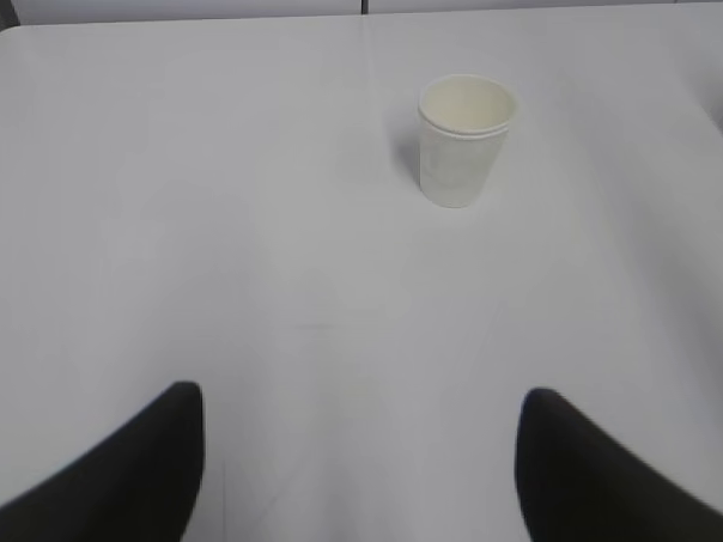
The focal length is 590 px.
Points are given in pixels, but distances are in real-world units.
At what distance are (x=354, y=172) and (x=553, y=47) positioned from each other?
29.5 cm

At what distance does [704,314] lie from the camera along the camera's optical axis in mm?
414

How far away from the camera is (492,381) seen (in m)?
0.376

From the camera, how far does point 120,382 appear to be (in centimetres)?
36.9

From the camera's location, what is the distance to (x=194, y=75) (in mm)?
584

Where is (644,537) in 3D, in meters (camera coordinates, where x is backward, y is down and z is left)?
(-0.075, 0.033, -0.035)

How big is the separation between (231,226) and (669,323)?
1.057 ft

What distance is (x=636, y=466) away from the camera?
8.8 cm

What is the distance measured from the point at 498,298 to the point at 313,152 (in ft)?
0.689

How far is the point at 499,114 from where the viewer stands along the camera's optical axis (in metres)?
0.449

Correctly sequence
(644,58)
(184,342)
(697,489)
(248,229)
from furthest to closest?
(644,58)
(248,229)
(184,342)
(697,489)

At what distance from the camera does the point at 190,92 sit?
565mm

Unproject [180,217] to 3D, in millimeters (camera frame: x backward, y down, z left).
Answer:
(-460, -42, 142)

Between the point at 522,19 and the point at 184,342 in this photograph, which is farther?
the point at 522,19

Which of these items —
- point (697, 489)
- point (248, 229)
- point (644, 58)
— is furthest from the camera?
point (644, 58)

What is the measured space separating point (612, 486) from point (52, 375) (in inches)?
14.51

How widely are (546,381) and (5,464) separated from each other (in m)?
0.323

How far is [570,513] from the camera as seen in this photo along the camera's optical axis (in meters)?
0.093

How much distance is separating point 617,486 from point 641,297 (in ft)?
1.233

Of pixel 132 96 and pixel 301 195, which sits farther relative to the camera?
pixel 132 96

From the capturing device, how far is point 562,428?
0.325 ft

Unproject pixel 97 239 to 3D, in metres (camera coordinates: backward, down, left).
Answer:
(-0.443, -0.023, 0.198)

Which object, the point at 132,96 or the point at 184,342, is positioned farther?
the point at 132,96
